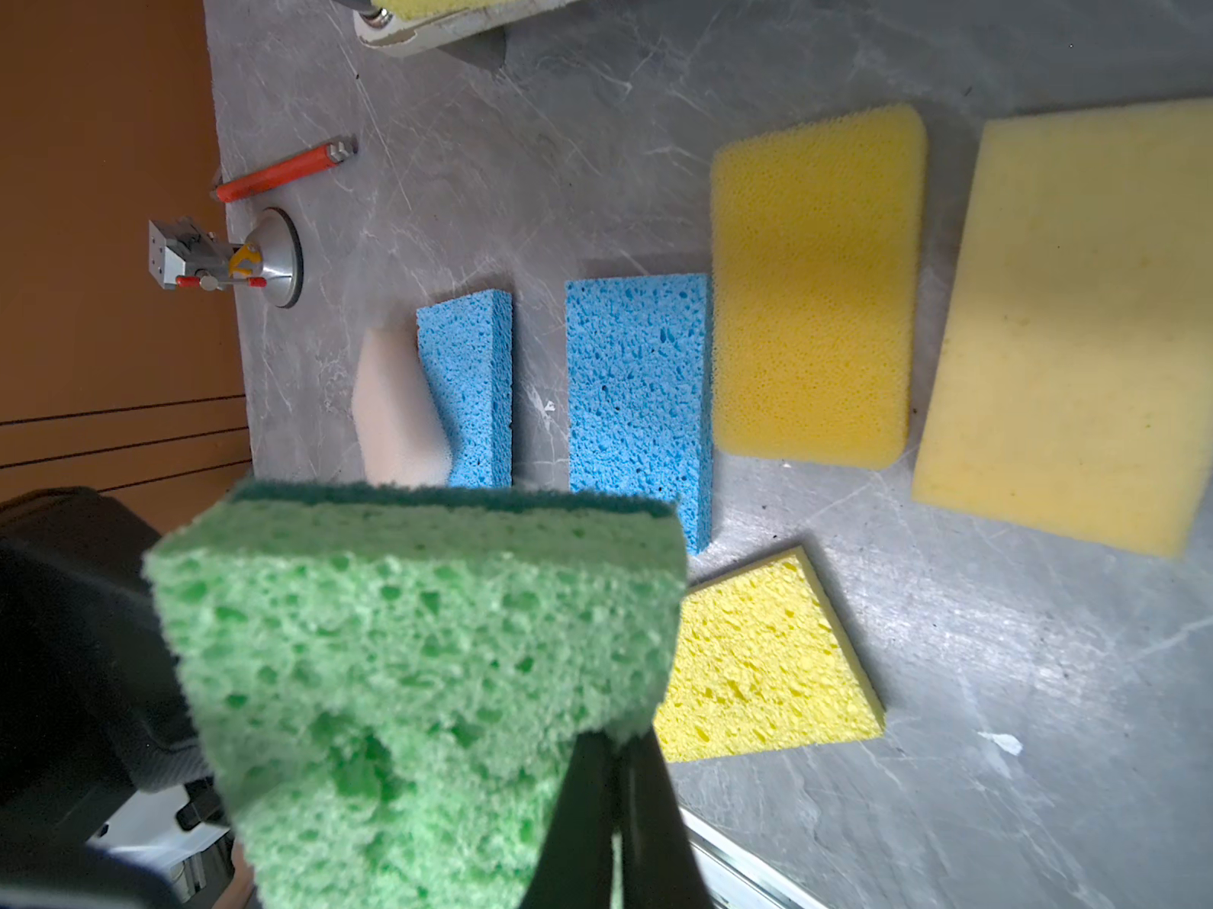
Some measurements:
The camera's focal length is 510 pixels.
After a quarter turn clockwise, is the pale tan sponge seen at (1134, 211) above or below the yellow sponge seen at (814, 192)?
Below
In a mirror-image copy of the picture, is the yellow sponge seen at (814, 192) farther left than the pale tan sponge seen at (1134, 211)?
No
